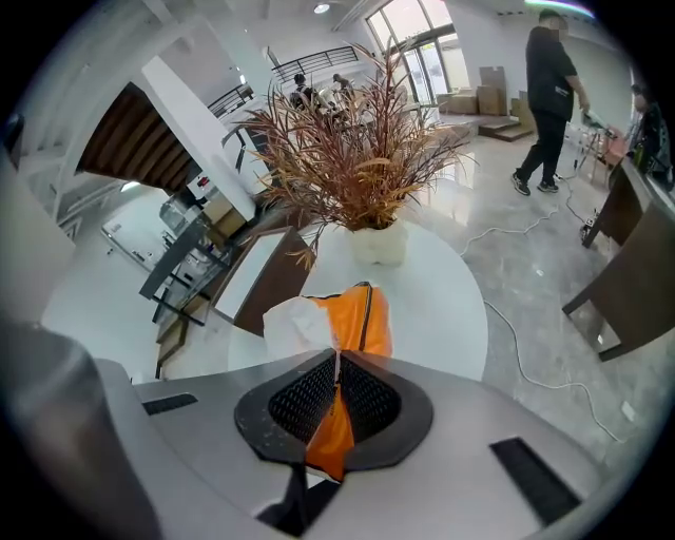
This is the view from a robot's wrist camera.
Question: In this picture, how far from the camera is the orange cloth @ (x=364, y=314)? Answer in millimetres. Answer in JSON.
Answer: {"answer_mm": 121}

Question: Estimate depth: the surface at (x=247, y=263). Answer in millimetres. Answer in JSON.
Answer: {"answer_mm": 318}

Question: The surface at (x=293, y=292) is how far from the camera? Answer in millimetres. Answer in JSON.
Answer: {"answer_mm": 309}

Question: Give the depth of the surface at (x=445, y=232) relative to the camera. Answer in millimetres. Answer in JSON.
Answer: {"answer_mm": 1091}

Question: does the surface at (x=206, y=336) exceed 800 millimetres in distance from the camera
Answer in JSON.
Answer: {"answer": true}

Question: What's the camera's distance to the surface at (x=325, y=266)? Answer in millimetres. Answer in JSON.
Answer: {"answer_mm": 331}

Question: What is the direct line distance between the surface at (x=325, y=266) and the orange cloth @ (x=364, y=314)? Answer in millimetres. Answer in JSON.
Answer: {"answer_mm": 220}

